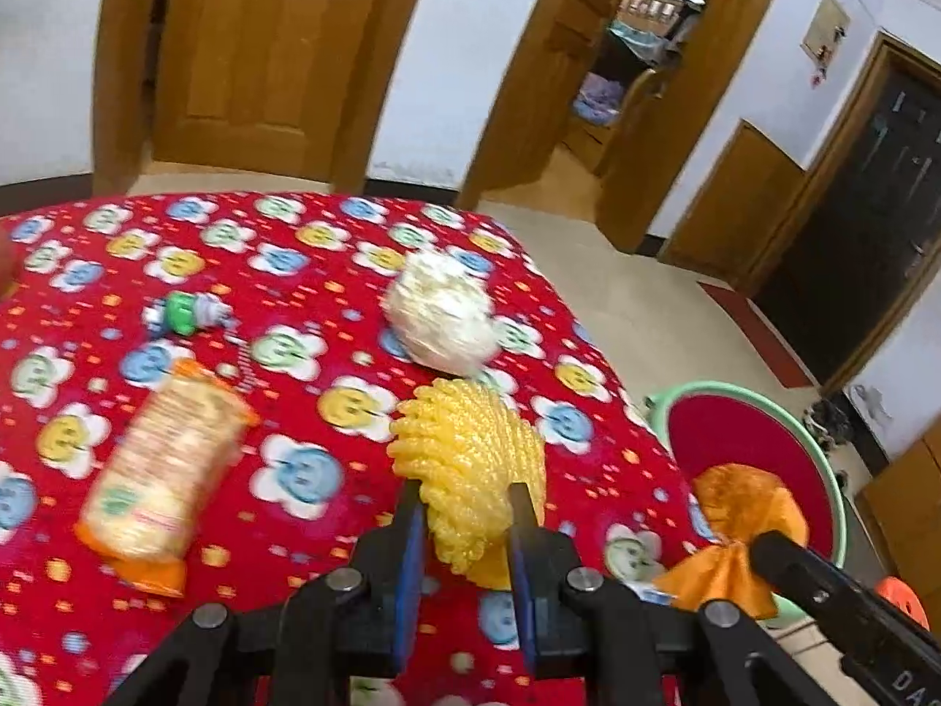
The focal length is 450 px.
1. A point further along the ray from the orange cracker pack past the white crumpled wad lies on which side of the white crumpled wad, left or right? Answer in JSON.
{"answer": "right"}
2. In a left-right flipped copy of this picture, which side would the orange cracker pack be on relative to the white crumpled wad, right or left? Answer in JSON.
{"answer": "right"}
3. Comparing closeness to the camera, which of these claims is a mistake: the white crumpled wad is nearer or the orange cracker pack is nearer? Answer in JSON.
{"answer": "the white crumpled wad is nearer"}
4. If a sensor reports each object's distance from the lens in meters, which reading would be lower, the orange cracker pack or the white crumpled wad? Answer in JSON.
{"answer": "the orange cracker pack"}
